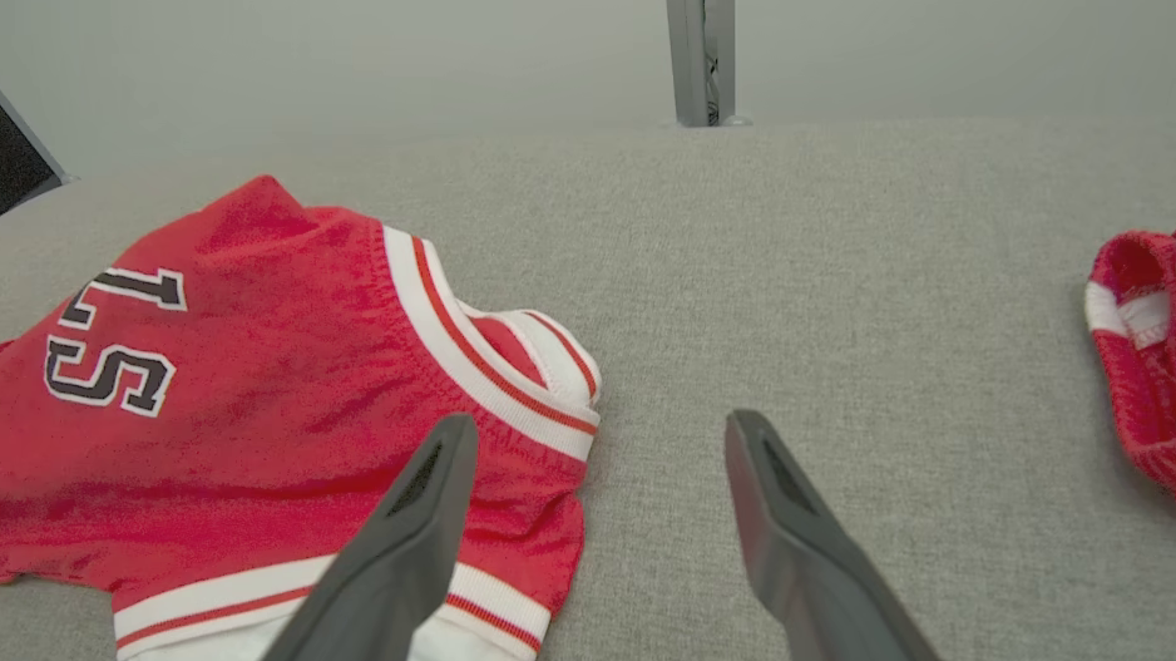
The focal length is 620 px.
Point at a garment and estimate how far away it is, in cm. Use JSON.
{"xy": [149, 455], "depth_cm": 20.1}
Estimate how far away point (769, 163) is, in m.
0.357
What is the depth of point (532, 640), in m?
0.170
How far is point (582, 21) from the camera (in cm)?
64.2
